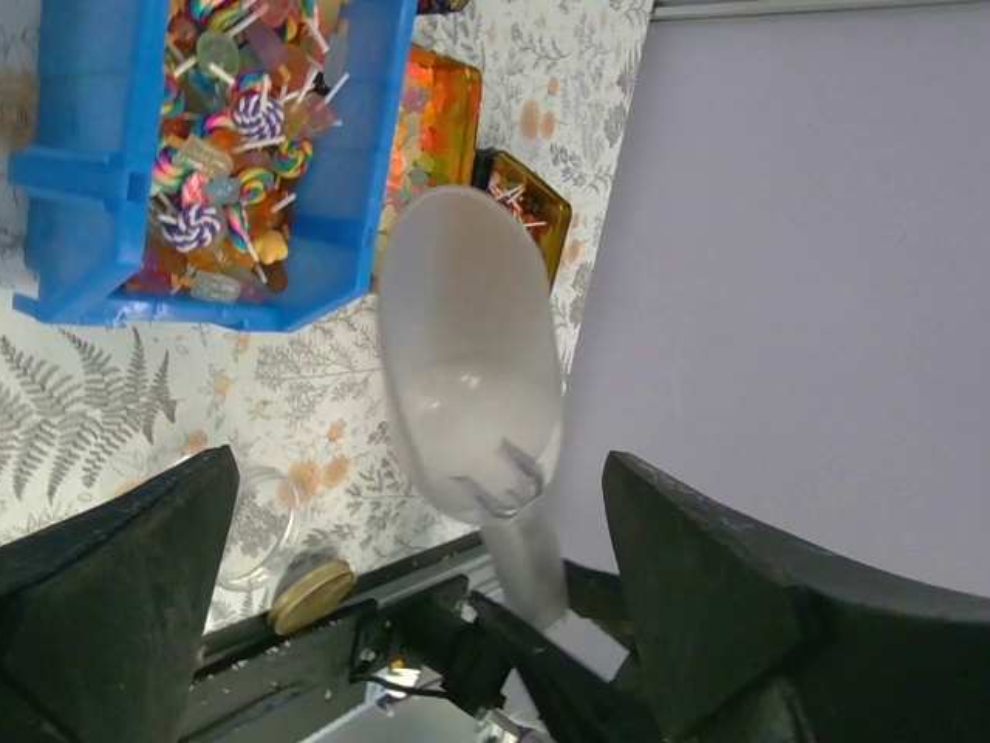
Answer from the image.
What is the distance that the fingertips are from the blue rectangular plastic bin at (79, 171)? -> approximately 21.3cm
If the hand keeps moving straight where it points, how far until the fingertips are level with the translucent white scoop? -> approximately 7.0cm
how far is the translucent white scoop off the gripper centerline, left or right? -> right 1.7cm
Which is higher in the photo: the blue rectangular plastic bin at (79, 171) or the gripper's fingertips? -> the blue rectangular plastic bin at (79, 171)
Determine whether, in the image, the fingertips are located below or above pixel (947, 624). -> above
